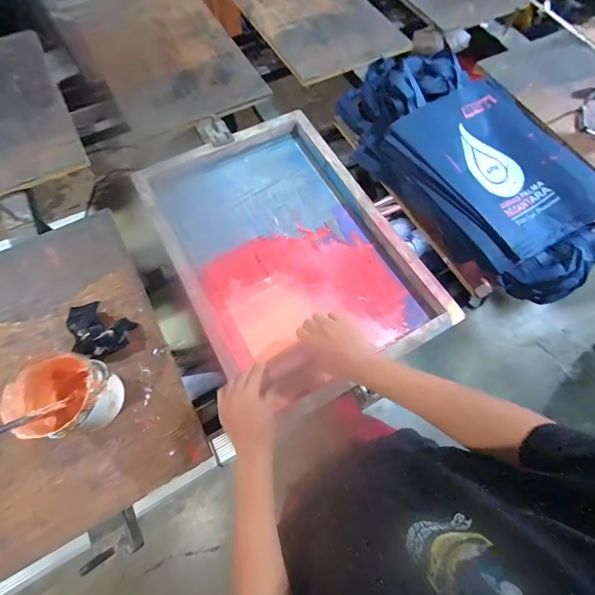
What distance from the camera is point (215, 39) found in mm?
1006

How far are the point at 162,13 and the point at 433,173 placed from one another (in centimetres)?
106.9

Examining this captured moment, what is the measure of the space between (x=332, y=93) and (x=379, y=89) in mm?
1618

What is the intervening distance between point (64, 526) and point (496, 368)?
73.18 inches

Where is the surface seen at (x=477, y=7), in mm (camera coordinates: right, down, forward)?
(639, -1031, 1144)

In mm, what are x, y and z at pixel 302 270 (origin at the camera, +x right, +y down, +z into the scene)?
(10, -59, 695)

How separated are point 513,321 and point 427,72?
139.4 centimetres

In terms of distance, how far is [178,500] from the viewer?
4.327 ft

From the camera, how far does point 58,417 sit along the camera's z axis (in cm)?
55.7

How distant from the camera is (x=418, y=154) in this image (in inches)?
27.93

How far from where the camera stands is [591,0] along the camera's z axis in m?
1.200

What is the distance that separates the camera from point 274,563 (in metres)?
0.396

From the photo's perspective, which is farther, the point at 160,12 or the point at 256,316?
the point at 160,12

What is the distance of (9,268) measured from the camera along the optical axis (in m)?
0.708

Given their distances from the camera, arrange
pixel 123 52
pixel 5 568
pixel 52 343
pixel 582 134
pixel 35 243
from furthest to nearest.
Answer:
pixel 123 52 → pixel 582 134 → pixel 35 243 → pixel 52 343 → pixel 5 568

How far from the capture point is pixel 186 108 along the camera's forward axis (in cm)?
93.6

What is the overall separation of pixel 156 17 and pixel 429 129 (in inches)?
39.47

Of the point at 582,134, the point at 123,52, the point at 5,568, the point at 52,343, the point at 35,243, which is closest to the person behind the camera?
the point at 5,568

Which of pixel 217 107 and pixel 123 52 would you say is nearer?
pixel 217 107

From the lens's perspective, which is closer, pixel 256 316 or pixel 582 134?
pixel 256 316

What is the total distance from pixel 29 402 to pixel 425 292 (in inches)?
28.72

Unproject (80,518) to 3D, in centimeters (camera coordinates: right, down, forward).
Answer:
(-35.4, 36.1, 52.4)

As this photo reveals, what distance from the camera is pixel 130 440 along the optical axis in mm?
580
